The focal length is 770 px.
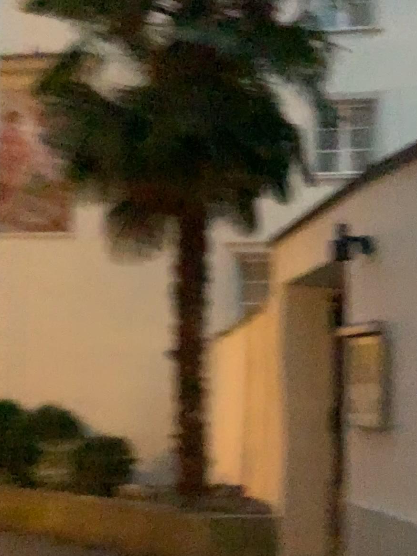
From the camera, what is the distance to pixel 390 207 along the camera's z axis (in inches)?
163

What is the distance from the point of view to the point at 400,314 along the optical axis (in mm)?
3917

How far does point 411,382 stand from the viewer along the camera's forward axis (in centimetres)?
375

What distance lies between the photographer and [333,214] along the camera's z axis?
480 centimetres
